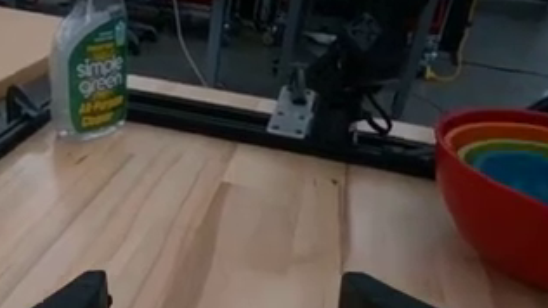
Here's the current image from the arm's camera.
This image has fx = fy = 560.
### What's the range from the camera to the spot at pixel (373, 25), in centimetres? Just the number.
66.7

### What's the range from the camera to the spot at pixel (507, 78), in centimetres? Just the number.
382.6

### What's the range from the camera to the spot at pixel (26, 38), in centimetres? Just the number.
88.6

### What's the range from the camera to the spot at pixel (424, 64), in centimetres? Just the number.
360.6

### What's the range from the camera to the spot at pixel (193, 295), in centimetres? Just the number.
46.1

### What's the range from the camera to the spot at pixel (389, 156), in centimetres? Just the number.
74.3

